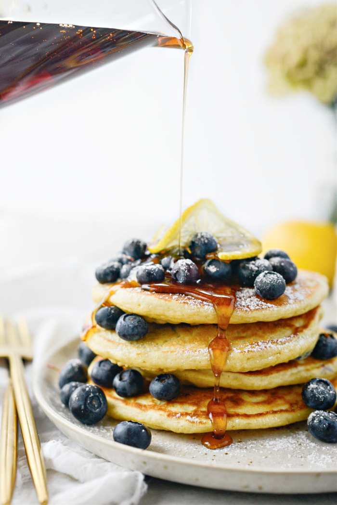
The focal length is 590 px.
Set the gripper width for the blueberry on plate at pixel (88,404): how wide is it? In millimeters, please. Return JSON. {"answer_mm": 15}
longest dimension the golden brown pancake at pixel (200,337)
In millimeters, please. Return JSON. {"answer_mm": 90}
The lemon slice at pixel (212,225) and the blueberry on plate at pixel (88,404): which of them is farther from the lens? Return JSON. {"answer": "lemon slice"}
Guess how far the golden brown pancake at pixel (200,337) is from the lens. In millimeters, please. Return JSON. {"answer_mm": 237}
